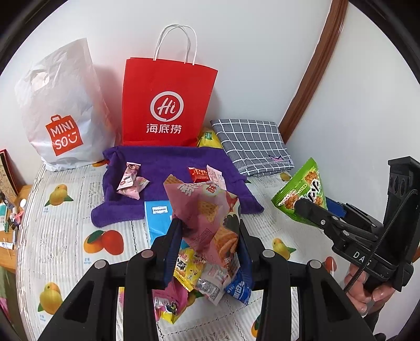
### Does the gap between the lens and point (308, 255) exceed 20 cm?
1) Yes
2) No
1) Yes

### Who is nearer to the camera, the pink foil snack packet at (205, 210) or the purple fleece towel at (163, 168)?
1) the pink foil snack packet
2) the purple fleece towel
1) the pink foil snack packet

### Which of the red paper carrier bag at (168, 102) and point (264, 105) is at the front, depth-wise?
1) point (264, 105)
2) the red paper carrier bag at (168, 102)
2) the red paper carrier bag at (168, 102)

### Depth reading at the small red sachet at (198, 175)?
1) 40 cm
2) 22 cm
1) 40 cm

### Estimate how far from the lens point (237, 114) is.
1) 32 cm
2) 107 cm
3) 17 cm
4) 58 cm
4) 58 cm

